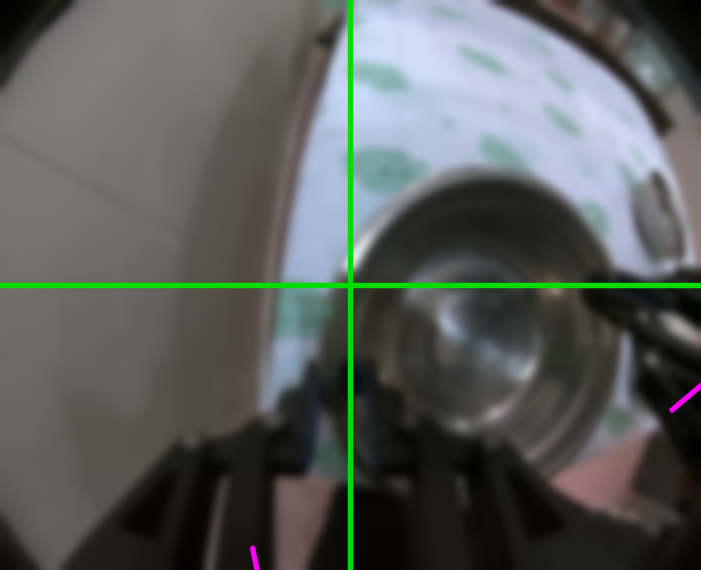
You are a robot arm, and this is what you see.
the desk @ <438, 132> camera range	19.1 cm.
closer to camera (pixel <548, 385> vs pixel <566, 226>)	Pixel <566, 226>.
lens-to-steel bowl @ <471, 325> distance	15.5 cm.
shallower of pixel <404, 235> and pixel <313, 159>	Pixel <404, 235>.
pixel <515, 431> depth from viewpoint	13.3 cm.
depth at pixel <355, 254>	10.2 cm.
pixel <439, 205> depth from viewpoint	11.3 cm.
